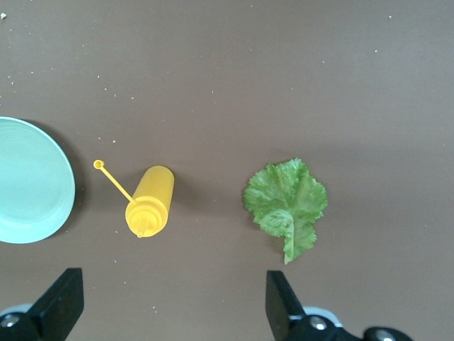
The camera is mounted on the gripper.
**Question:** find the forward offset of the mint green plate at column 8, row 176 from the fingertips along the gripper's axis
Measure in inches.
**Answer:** 12.9 in

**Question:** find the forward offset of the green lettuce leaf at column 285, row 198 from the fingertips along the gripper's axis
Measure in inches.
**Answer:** 12.1 in

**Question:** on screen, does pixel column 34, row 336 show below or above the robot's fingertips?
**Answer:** below

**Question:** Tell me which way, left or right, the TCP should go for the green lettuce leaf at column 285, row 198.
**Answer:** right

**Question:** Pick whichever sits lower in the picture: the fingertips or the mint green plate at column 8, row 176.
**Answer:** the fingertips

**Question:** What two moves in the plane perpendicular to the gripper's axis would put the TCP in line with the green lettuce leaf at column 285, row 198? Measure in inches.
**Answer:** right 5.8 in / down 1.1 in

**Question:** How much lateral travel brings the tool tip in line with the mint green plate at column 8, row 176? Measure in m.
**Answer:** left 0.283 m

